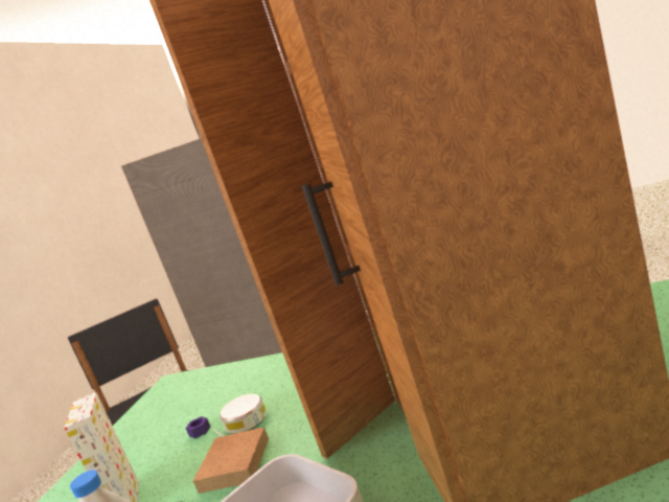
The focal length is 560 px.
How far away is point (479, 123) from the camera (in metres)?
0.534

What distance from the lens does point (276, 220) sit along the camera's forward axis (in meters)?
0.805

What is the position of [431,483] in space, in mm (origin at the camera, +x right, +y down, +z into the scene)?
(128, 308, 738)

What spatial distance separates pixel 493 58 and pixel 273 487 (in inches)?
25.62

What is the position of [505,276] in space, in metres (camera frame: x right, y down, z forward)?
(0.175, 0.026, 0.570)

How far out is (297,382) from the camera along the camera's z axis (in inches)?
32.61

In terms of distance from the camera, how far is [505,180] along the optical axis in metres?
0.549

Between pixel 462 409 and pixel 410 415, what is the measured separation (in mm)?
145

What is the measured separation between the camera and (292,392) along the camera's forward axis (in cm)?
111.2

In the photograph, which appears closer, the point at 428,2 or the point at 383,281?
the point at 428,2

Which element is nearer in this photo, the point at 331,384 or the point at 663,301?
the point at 331,384

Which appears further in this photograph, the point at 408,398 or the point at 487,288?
the point at 408,398

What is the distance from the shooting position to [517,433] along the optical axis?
0.609 meters

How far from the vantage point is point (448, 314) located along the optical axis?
0.567 m

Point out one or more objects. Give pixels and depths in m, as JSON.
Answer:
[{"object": "can", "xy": [243, 413], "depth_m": 1.018}, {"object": "box", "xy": [231, 460], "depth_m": 0.898}, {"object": "nut", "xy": [198, 427], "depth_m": 1.058}]

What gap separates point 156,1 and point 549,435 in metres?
0.695

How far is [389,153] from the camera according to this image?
1.722 ft

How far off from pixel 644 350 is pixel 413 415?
10.75 inches
